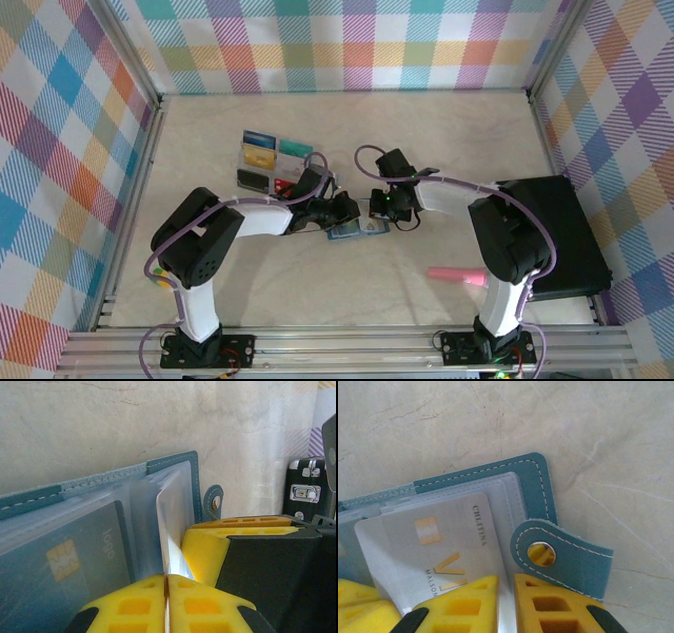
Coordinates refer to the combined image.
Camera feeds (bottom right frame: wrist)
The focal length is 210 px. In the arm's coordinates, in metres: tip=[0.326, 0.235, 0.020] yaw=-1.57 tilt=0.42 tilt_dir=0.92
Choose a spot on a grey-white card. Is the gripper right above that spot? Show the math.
Grey-white card: at (428, 538)
Where the gripper would land: (507, 585)
Gap right in the picture ≈ -0.032 m
Gap up in the picture ≈ 0.023 m
Picture right, in the arm's axes = (cos(yaw), sin(yaw)) = (cos(-1.57), sin(-1.57)) = (0.001, -1.000)
Picture up, in the arm's axes = (-sin(yaw), cos(yaw)) = (1.000, 0.001)
Move = gap right × picture right + gap up × picture up = -0.032 × (0.001, -1.000) + 0.023 × (1.000, 0.001) = (0.023, 0.032) m
Target = tip + move = (0.326, 0.235) + (0.023, 0.032) = (0.349, 0.267) m
Distance to move = √(0.023² + 0.032²) = 0.039 m
Lined up (within 0.02 m)? 0.039 ≥ 0.02, so no
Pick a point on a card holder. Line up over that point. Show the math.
Card holder: at (532, 474)
Where the gripper would land: (507, 585)
Gap right in the picture ≈ 0.010 m
Gap up in the picture ≈ 0.049 m
Picture right, in the arm's axes = (cos(yaw), sin(yaw)) = (cos(-1.57), sin(-1.57)) = (0.001, -1.000)
Picture up, in the arm's axes = (-sin(yaw), cos(yaw)) = (1.000, 0.001)
Move = gap right × picture right + gap up × picture up = 0.010 × (0.001, -1.000) + 0.049 × (1.000, 0.001) = (0.049, -0.010) m
Target = tip + move = (0.326, 0.235) + (0.049, -0.010) = (0.375, 0.225) m
Distance to move = √(0.049² + (-0.010)²) = 0.050 m
Lined up before the move (within 0.02 m)? 0.050 ≥ 0.02, so no
